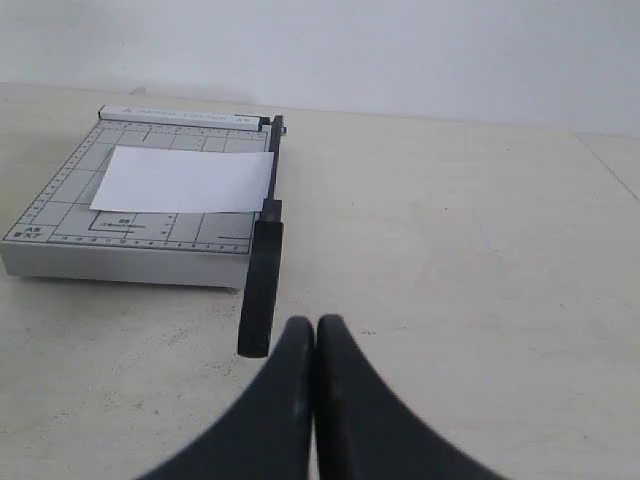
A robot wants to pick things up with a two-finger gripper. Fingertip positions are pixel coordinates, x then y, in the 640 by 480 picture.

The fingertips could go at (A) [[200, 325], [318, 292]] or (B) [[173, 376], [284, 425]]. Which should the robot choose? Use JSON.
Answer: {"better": "A", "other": "misses"}

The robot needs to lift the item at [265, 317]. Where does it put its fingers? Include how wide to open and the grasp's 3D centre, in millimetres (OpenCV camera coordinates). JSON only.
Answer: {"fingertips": [[228, 305], [295, 309]], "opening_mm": 40, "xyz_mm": [-34, 53, 295]}

